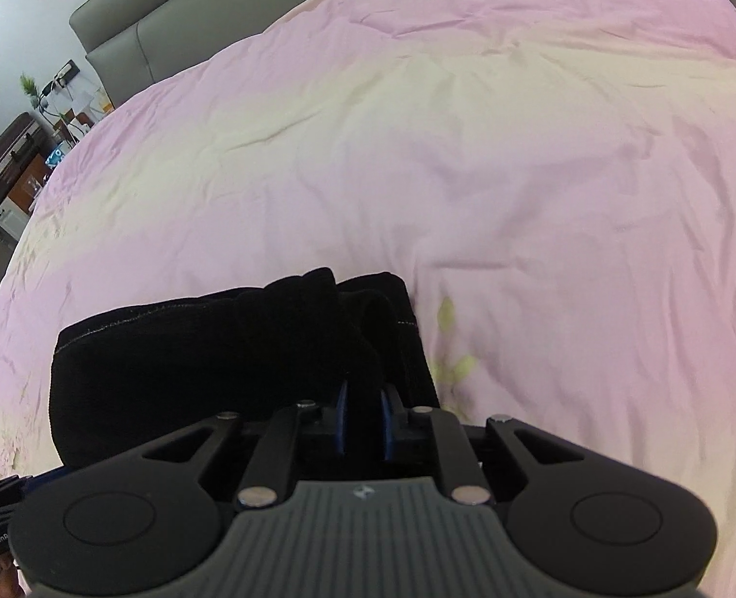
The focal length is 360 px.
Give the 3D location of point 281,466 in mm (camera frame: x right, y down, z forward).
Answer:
(-18, 34, 67)

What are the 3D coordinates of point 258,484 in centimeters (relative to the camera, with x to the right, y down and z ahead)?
(-2.0, 3.5, 6.0)

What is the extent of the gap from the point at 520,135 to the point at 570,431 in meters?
0.239

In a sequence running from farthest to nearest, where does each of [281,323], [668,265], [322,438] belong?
[668,265], [281,323], [322,438]

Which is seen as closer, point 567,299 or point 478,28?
point 567,299

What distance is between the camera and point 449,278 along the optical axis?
0.765 feet

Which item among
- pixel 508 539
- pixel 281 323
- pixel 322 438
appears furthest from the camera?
pixel 281 323

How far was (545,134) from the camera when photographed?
0.872ft

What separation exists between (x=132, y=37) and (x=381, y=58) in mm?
987

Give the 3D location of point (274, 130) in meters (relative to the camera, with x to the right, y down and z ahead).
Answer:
(-0.109, -0.199, 0.386)

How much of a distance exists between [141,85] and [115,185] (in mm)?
673

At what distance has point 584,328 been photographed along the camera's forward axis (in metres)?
0.189

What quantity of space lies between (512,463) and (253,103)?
52.8 centimetres

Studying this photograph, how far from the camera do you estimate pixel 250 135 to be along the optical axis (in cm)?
40.4

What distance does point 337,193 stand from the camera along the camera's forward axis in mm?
300

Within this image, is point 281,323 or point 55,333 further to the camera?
point 55,333

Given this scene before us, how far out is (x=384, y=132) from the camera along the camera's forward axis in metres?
0.322

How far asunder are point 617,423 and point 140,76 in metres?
1.350

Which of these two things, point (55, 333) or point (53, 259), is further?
point (53, 259)

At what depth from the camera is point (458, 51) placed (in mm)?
369

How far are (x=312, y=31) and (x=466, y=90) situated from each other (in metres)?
0.376

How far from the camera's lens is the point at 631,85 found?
0.875ft

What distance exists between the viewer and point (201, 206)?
0.365 m
